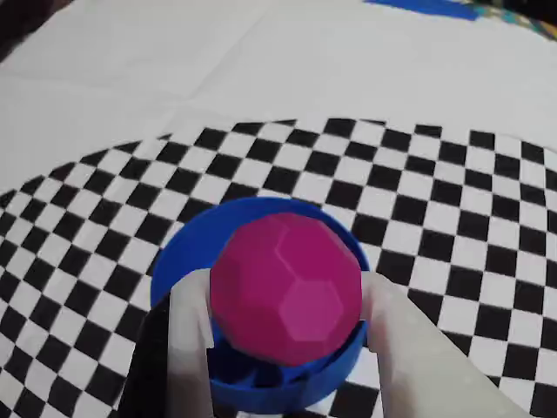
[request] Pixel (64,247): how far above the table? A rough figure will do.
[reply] 0 cm
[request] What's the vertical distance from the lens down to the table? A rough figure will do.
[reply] 22 cm
